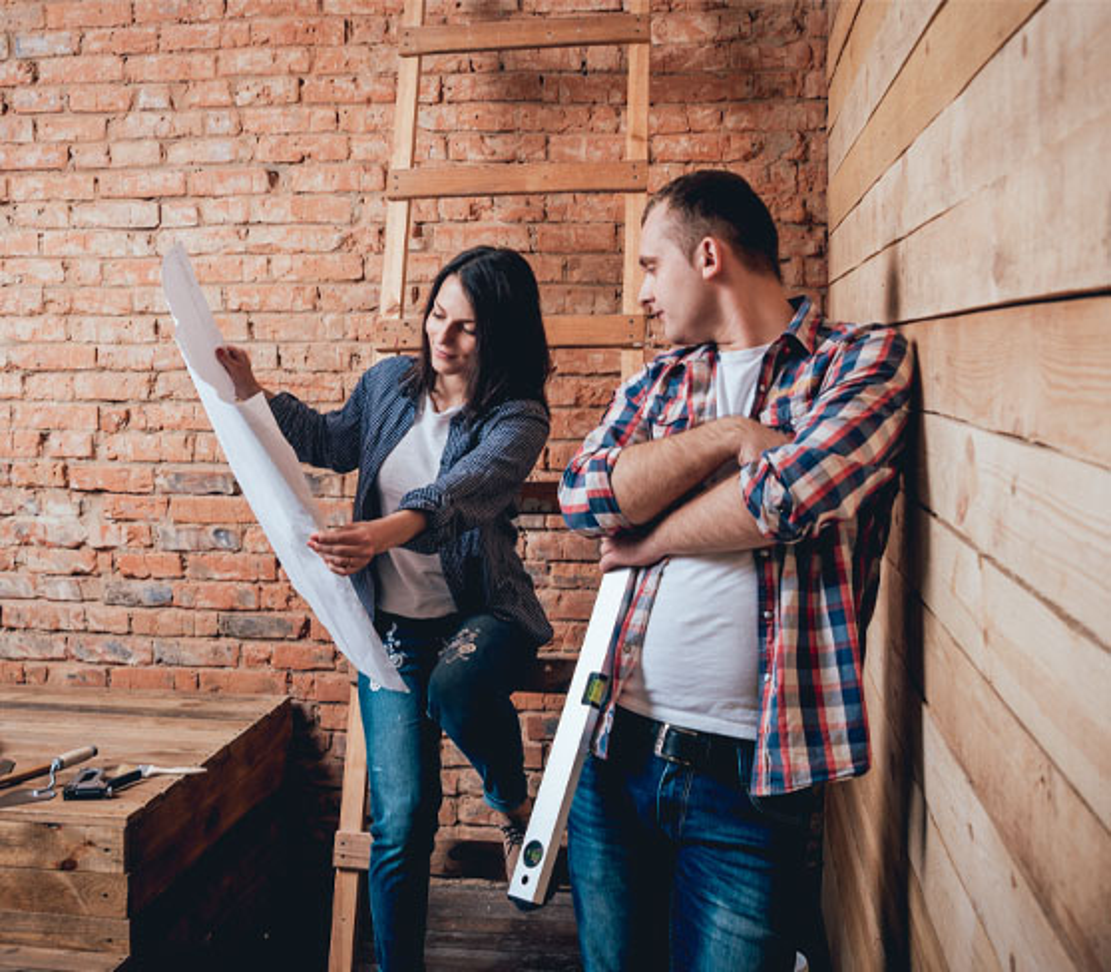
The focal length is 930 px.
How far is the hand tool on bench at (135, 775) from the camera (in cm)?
190.9
